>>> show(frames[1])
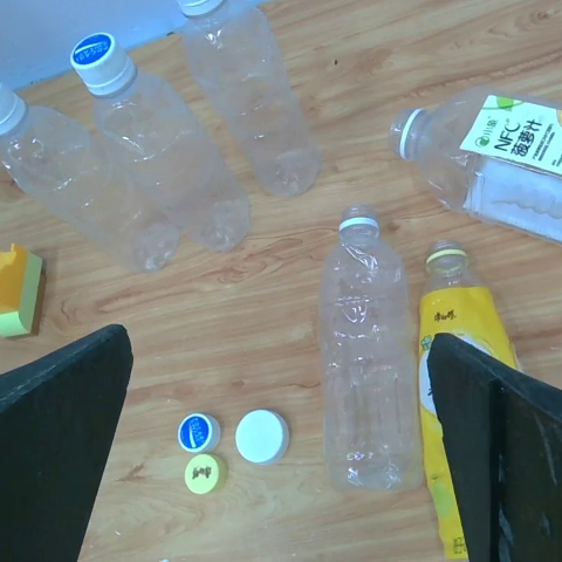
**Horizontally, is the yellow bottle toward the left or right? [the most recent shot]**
Right.

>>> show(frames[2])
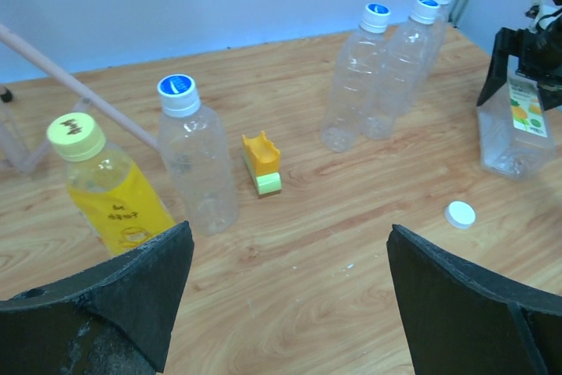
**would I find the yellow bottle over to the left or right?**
Left.

